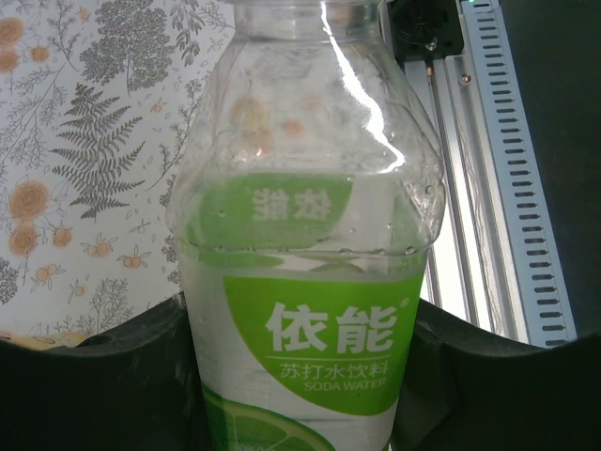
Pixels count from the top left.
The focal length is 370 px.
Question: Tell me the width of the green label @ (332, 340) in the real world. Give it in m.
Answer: roughly 0.037 m

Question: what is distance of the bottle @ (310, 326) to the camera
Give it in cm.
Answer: 7.7 cm from the camera.

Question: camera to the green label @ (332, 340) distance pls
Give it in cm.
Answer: Maybe 7.8 cm.

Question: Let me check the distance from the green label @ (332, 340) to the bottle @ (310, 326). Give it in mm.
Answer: I'd say 6 mm.

